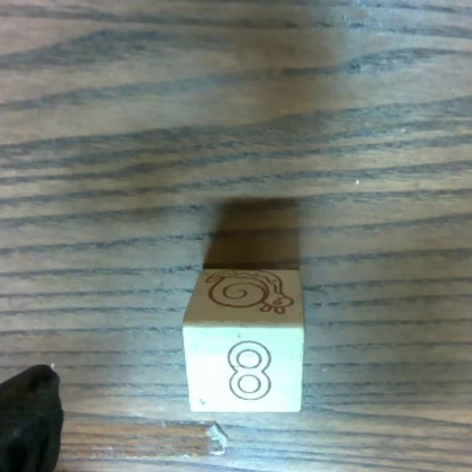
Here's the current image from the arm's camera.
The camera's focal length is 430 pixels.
The left-right offset of the snail cube with respect to the end effector is 0.010 metres to the left.
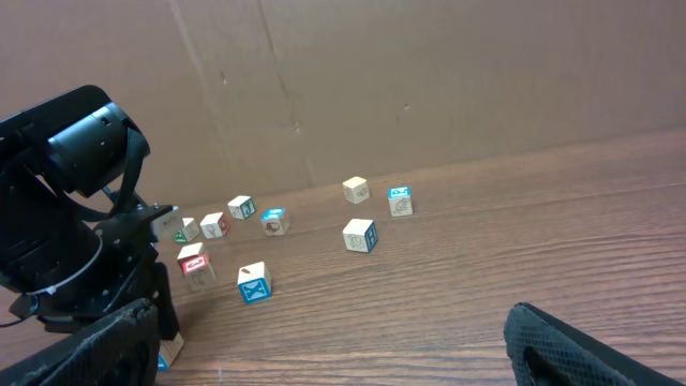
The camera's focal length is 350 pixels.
The left-right offset of the blue-mark cube at (253, 273) with respect to the end effector is 0.101 metres to the left.
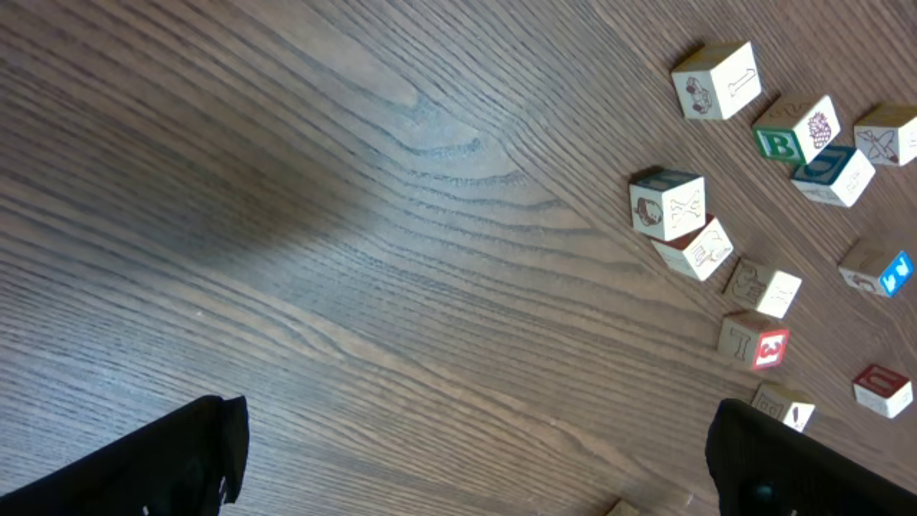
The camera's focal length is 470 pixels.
The left-right offset of the skewed numbered cube at (718, 80) with respect to the end effector is 0.138 metres to the right.
